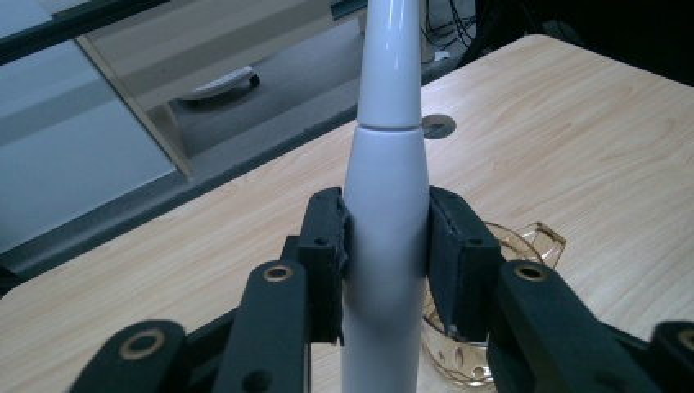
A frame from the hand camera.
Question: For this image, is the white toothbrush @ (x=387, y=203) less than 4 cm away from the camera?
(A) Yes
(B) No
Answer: B

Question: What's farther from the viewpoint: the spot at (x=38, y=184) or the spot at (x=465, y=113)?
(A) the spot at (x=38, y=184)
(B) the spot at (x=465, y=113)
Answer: A

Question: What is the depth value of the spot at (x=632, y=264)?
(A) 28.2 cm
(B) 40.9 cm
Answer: A

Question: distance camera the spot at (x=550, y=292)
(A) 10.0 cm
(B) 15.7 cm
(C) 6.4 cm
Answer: C

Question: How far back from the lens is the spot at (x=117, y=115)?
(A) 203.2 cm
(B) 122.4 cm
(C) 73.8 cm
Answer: B

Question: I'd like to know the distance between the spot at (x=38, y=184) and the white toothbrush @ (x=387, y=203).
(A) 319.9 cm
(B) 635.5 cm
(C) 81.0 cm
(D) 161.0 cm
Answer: D

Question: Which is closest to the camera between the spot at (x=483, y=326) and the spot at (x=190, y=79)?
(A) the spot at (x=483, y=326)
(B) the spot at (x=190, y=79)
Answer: A

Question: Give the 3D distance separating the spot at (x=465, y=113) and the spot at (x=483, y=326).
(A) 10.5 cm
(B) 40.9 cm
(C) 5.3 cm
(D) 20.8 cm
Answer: B

